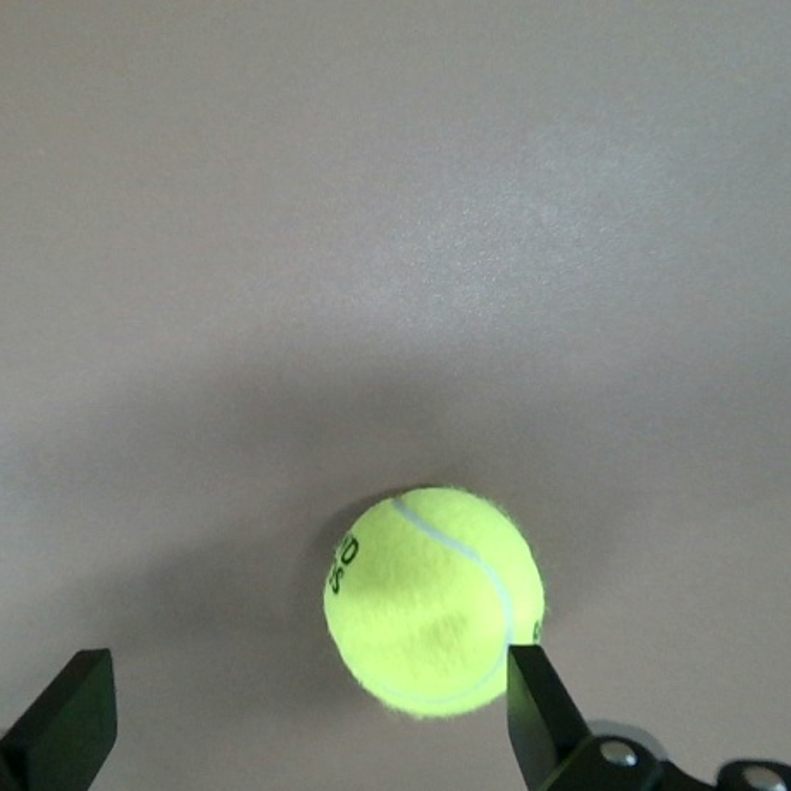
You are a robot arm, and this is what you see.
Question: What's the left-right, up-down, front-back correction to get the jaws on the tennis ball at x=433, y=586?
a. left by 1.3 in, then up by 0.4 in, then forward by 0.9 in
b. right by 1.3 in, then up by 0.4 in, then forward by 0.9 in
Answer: b.

